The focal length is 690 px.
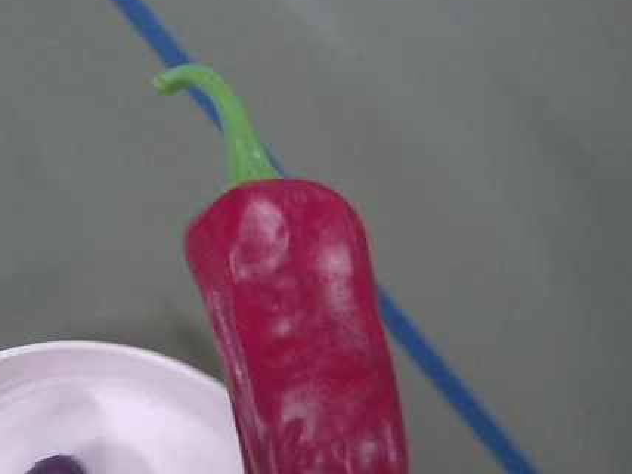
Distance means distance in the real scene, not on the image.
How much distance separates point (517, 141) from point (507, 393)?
0.10 meters

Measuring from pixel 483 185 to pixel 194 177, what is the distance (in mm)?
121

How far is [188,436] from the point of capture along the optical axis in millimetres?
283

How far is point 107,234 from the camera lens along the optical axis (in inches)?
11.17

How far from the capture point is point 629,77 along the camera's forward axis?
0.953ft

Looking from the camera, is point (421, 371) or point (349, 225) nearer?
point (349, 225)

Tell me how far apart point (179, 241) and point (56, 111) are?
7.7cm

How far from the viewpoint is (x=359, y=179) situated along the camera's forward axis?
28.8cm

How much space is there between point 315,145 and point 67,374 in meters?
0.14

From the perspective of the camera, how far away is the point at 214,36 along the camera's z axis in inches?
11.49

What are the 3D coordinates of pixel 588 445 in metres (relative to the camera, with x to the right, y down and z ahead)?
(0.111, 0.085, 0.289)

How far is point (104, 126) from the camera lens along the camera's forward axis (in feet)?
0.95

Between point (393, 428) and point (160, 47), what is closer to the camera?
point (393, 428)

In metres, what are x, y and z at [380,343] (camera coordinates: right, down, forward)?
(0.013, 0.022, 0.141)

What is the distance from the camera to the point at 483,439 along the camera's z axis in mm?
290

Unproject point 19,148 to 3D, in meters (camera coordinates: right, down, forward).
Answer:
(-0.127, -0.038, 0.287)

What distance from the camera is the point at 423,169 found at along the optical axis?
28.8 cm

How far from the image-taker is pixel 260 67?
291 millimetres

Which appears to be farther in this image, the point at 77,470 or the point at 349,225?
the point at 77,470

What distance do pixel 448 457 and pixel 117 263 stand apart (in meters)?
0.16

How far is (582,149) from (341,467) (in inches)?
8.12
